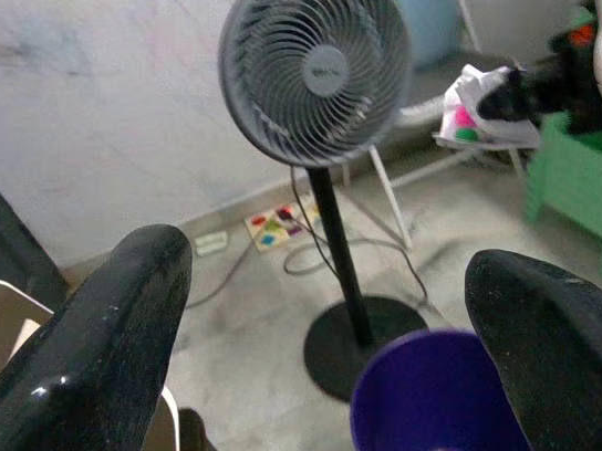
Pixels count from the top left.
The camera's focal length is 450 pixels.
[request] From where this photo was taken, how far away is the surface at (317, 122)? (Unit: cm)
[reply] 60.8
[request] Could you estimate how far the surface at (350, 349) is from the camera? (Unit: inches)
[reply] 39.4
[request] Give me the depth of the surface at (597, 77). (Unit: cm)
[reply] 23.4
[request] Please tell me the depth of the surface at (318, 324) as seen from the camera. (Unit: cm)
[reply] 107.8
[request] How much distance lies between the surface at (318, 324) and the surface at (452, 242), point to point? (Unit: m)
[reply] 0.432
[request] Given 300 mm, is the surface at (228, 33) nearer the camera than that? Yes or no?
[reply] No
